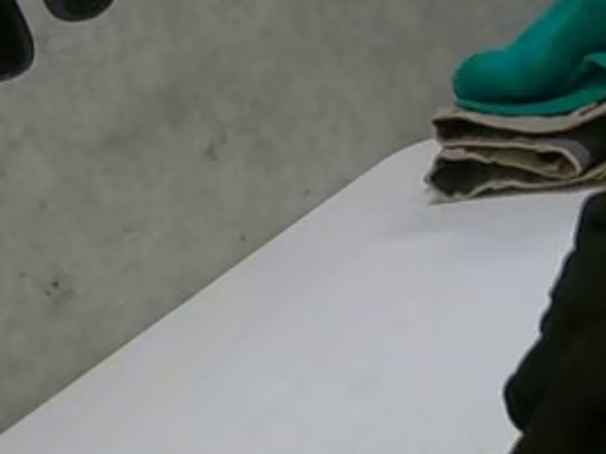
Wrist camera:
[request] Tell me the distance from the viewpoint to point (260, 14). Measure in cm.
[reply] 90.3 cm
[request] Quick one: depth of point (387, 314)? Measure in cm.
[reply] 55.6 cm
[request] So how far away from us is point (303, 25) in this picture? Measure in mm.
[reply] 936 mm
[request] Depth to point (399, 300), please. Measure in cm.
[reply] 56.9 cm
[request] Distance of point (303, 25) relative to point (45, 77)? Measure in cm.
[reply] 29.6 cm
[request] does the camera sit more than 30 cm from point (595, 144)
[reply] Yep
